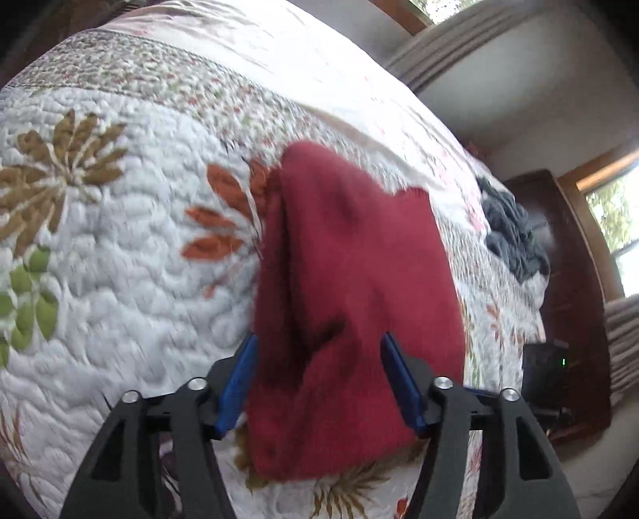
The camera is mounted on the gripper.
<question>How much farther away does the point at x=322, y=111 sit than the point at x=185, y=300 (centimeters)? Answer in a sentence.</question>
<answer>The depth gap between the point at x=185, y=300 and the farther point at x=322, y=111 is 21.7 centimeters.</answer>
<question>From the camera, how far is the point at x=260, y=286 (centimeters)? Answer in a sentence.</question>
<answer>The point at x=260, y=286 is at a depth of 15.6 centimeters.</answer>
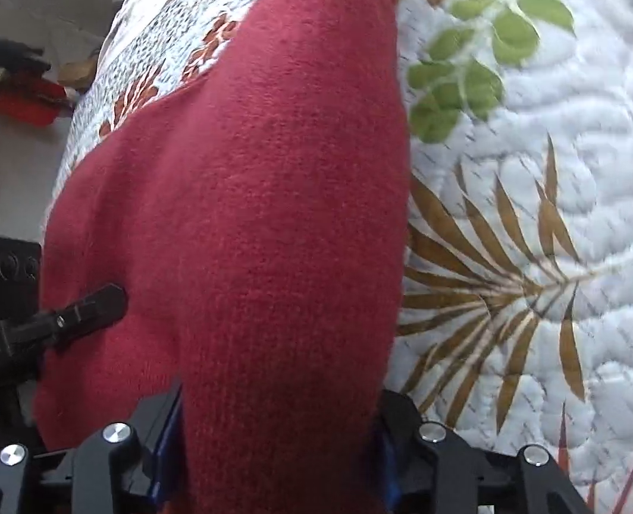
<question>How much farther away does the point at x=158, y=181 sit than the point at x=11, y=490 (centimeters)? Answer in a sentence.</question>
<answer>The depth gap between the point at x=11, y=490 and the farther point at x=158, y=181 is 10.8 centimeters.</answer>
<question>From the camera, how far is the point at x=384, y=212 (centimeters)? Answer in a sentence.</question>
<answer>The point at x=384, y=212 is at a depth of 8.7 centimeters.</answer>
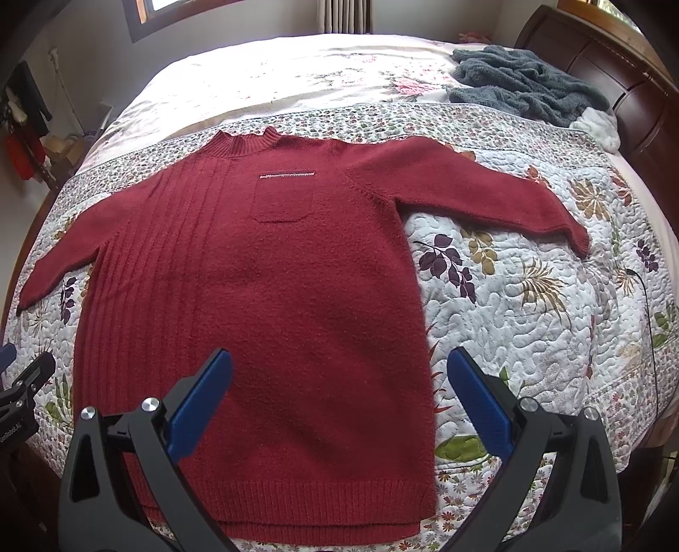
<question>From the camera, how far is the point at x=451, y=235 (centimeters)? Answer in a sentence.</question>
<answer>The point at x=451, y=235 is at a depth of 30.2 centimeters.</answer>
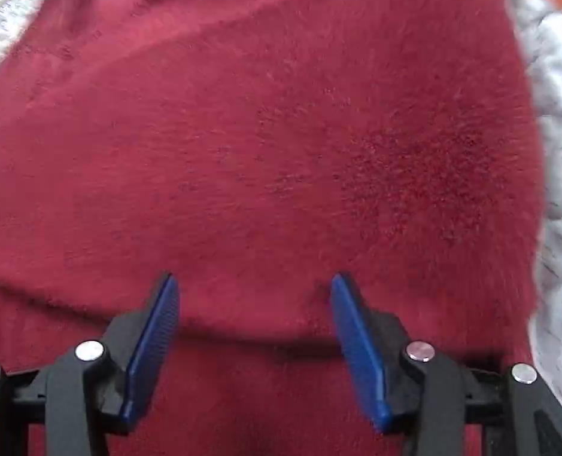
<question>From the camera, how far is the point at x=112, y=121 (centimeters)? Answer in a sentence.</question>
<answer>The point at x=112, y=121 is at a depth of 16.9 centimeters.</answer>
